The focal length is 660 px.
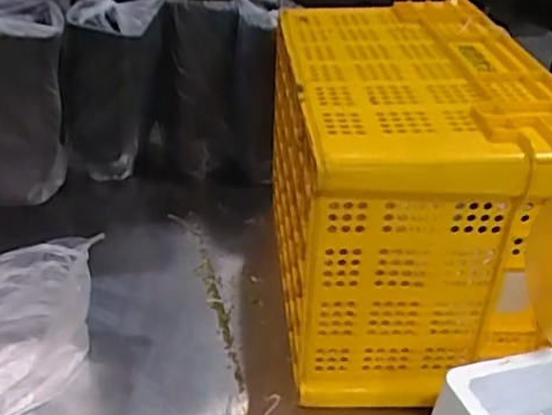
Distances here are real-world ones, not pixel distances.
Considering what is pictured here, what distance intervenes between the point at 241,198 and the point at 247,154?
108 millimetres

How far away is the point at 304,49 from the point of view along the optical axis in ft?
3.063

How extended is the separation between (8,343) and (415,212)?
549 mm

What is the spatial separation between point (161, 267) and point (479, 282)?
521 mm

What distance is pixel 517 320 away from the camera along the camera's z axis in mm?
782

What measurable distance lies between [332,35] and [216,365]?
0.522m

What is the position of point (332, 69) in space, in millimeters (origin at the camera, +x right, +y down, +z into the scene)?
(73, -178, 871)

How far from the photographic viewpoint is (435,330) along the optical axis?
79.3 cm

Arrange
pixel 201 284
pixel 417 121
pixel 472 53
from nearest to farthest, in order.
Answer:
pixel 417 121, pixel 472 53, pixel 201 284

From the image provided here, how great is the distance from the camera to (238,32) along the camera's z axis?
1277mm

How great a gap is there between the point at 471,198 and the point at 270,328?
0.393 m

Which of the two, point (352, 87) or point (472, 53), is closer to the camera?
point (352, 87)

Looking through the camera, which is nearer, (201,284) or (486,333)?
(486,333)

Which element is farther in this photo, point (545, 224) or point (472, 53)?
point (472, 53)

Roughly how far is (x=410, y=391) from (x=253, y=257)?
1.276ft

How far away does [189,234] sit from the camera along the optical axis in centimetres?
113.5

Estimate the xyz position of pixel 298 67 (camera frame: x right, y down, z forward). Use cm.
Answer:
(2.9, -17.6, 84.9)

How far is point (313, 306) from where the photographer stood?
0.766 m

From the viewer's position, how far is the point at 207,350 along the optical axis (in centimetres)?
90.4

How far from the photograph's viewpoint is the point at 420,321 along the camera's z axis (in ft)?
2.586

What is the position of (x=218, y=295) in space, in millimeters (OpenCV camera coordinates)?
(-88, 135, 1014)

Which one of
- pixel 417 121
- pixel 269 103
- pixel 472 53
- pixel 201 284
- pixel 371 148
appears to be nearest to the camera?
pixel 371 148

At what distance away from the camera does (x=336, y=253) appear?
72.7 centimetres
